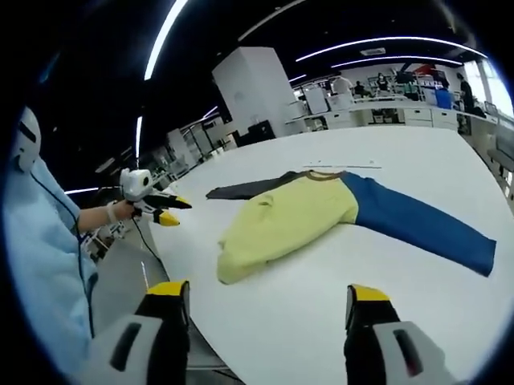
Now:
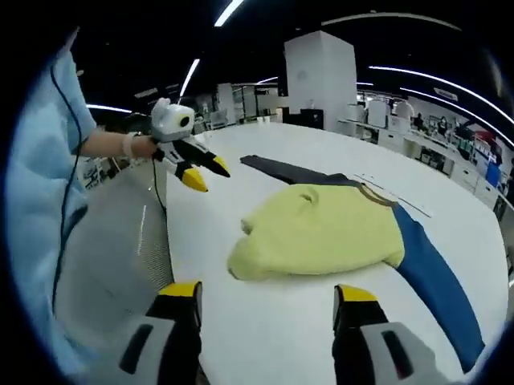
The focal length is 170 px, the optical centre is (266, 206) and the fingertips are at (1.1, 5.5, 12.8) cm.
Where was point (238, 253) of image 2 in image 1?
[220, 264]
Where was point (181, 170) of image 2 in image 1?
[157, 216]
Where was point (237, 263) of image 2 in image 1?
[223, 273]
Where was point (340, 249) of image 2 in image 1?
[299, 229]
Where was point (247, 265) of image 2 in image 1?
[230, 270]
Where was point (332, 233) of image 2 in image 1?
[290, 220]
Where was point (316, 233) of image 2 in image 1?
[278, 226]
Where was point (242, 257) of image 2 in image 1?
[223, 265]
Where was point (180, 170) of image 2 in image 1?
[156, 217]
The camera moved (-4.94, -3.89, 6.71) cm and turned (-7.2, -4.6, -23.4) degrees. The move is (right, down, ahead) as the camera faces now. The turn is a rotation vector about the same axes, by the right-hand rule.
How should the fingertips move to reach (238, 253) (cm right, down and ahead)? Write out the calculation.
Same point in image 1: (220, 264)
Lens distortion: small
With the camera's turn undone = (220, 264) rotated by (7.2, 4.6, 23.4) degrees = (221, 222)
Parallax in y = 222 − 253 = -31 px
Pixels from centre = 222 − 206 = 16 px
Depth = (focal length × move down − pixels from centre × move ahead) / parallax = (170 × (-3.89) − 16 × 6.71) / (-31) = (-661.3 − 107.36) / (-31) = -768.66 / (-31) = 24.8 cm
Right of the camera ≈ -4.2 cm
Down from the camera ≈ 7.1 cm
From the fingertips = (right, down, depth) − fingertips = (-4.2, 7.1, 24.8) − (1.1, 5.5, 12.8) = (-5.3, 1.6, 12.0) cm
Between the fingers? no
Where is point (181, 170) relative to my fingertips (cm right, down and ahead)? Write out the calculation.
Same point in image 1: (157, 216)
Lens distortion: too large to triangulate
Depth ≈ 25.3 cm
Right of the camera ≈ -14.3 cm
Down from the camera ≈ -6.0 cm
From the fingertips = (right, down, depth) − fingertips = (-14.3, -6.0, 25.3) − (1.1, 5.5, 12.8) = (-15.4, -11.5, 12.5) cm
Between the fingers? no
